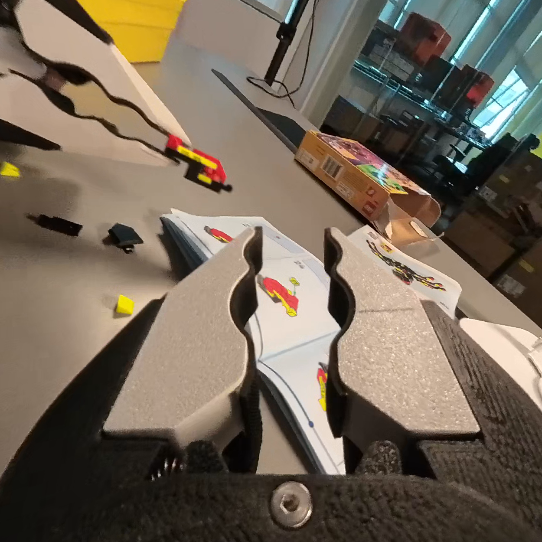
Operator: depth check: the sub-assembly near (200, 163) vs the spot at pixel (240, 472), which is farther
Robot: the sub-assembly near (200, 163)
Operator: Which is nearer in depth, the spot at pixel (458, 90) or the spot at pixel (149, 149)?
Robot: the spot at pixel (149, 149)
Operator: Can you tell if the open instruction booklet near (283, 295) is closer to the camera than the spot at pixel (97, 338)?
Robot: no
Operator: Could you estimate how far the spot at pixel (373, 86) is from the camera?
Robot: about 400.9 centimetres
